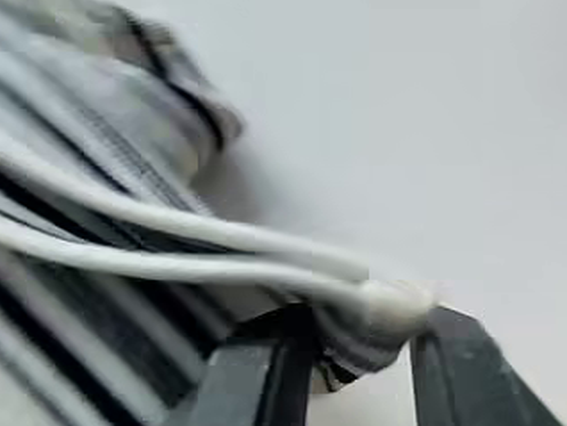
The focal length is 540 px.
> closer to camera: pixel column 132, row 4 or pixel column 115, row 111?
Pixel column 115, row 111
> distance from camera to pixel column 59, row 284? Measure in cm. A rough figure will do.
9cm
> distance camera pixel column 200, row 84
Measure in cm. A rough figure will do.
15cm
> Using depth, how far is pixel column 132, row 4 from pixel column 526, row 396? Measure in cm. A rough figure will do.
14cm
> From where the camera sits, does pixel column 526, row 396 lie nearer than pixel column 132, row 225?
Yes
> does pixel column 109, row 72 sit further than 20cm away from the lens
No
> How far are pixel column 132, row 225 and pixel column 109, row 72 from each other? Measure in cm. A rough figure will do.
5cm
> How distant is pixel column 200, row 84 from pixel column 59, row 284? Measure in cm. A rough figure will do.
7cm
